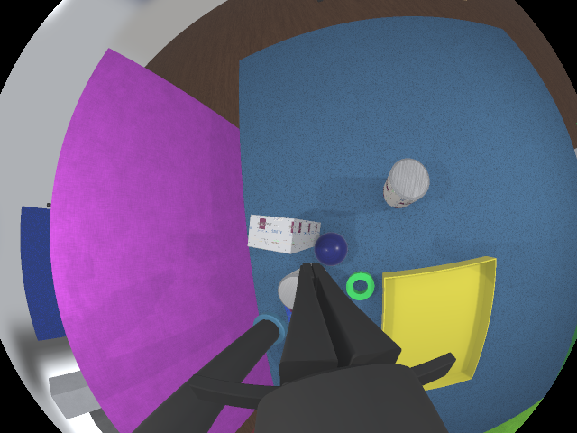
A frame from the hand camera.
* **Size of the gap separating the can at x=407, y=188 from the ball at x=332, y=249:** 4.5 inches
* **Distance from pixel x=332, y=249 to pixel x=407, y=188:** 6.6 inches
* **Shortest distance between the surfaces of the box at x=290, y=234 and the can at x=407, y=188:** 5.7 inches
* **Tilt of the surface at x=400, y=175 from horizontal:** 0 deg
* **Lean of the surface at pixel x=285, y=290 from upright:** 90 deg
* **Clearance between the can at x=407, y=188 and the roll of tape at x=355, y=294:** 5.7 inches
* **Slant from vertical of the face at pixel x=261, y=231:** 90 deg
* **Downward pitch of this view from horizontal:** 68 deg
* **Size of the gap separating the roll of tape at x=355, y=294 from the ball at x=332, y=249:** 1.5 inches
